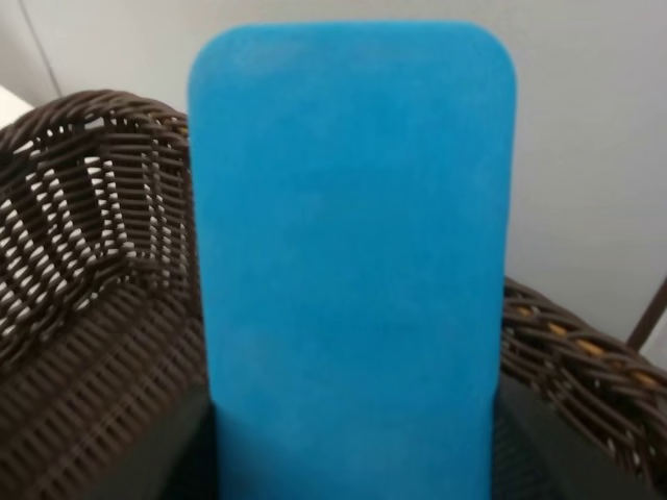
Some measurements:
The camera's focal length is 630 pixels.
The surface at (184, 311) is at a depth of 36.1 cm.
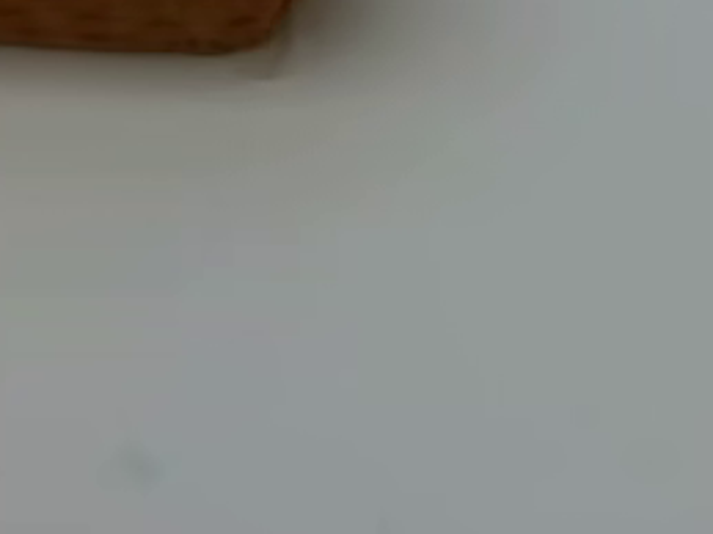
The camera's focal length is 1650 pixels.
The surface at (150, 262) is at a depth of 48.9 cm.
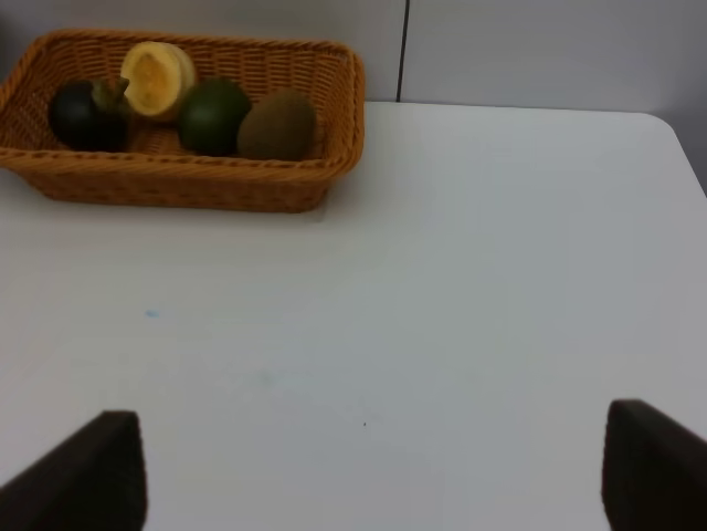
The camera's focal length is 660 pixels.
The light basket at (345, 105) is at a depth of 56.7 cm.
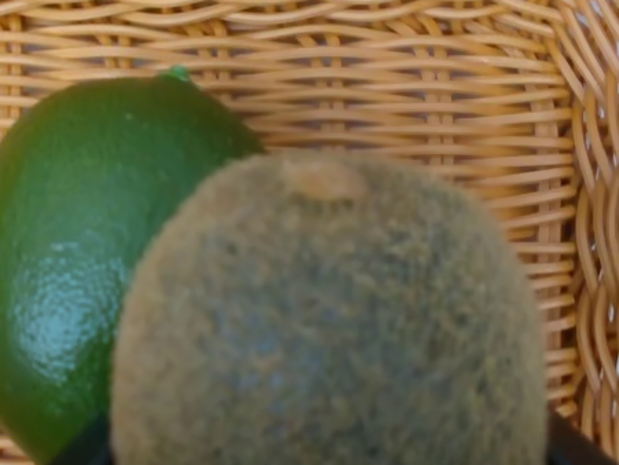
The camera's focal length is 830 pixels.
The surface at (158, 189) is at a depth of 14.2 cm.
